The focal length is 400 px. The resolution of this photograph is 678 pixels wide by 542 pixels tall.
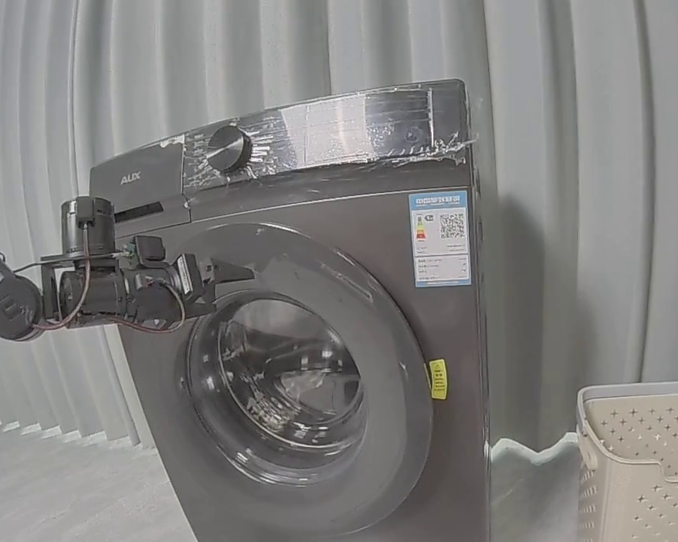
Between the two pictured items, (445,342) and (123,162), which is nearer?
(445,342)

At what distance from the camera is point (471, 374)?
0.47 metres

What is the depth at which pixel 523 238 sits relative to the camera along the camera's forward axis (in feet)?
3.01

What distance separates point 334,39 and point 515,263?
2.500ft

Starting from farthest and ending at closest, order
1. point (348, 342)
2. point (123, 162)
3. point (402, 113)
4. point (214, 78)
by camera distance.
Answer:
point (214, 78), point (123, 162), point (348, 342), point (402, 113)

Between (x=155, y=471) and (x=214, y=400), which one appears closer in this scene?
(x=214, y=400)

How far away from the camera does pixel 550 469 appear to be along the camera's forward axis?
0.88m

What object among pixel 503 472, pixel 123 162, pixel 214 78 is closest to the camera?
pixel 123 162

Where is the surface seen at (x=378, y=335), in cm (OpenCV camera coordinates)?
(4.9, 8.1, 50.9)

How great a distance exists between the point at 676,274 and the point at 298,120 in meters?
0.95

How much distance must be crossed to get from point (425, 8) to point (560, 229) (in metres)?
0.65

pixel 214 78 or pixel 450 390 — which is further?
pixel 214 78

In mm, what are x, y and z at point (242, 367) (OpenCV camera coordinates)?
(-164, 156, 673)

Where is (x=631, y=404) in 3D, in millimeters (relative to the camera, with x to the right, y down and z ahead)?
(542, 242, 592)

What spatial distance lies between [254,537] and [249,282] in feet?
1.58

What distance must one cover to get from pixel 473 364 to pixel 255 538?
54.0cm

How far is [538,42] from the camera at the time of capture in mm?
823

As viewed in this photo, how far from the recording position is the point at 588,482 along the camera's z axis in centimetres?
51.7

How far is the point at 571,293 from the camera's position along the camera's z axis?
910 millimetres

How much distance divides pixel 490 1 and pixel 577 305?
0.82 m

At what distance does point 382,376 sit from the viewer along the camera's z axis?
516 millimetres

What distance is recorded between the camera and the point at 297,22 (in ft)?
3.32

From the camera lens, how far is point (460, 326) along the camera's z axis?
1.529ft
